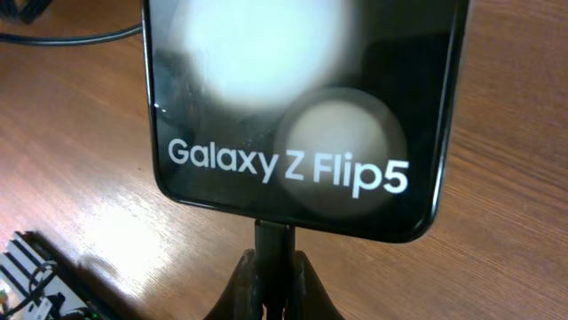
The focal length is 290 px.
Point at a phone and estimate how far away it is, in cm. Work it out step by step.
Position in the image: (303, 85)
Edge pixels: (150, 121), (450, 121)
Size in pixels = 450 − 150 = 300 px
Physical size ≈ 6.5 cm
Distance = focal length × physical size ÷ size in pixels = 290 × 6.5 ÷ 300 = 6.3 cm
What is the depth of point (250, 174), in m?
0.065
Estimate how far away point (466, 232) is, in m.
0.259
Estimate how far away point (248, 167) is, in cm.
6.5
